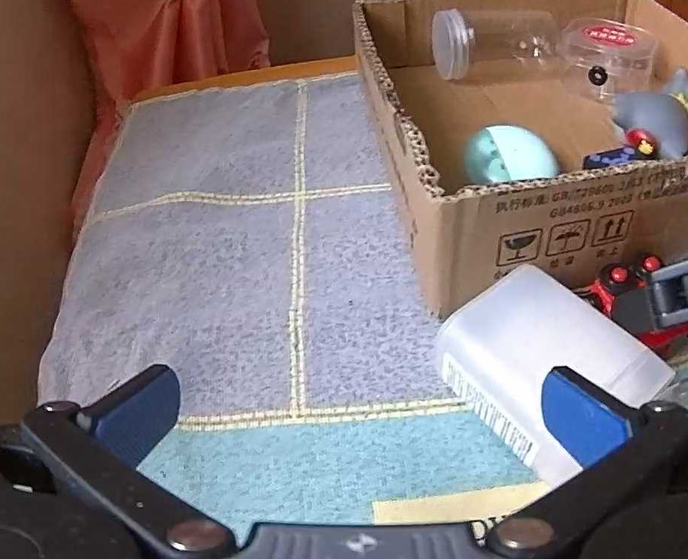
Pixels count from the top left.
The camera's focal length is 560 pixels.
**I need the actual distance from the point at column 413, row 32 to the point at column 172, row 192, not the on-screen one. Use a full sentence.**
From the point at column 413, row 32 to the point at column 172, row 192 it is 21.8 cm.

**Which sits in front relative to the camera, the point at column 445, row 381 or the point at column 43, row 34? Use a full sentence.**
Of the point at column 43, row 34 and the point at column 445, row 381, the one nearer the lens is the point at column 445, row 381.

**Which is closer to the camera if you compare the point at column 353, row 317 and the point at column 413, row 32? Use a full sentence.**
In this photo, of the point at column 353, row 317 and the point at column 413, row 32, the one closer to the camera is the point at column 353, row 317.

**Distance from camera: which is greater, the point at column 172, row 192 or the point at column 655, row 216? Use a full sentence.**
Ranking the point at column 172, row 192 and the point at column 655, row 216 by depth, the farther comes out as the point at column 172, row 192.

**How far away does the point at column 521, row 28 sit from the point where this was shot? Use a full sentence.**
The distance between the lens and the point at column 521, row 28 is 39.5 cm.

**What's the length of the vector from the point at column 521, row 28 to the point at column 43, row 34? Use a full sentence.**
The 3D distance between the point at column 521, row 28 and the point at column 43, row 34 comes to 55.1 cm.

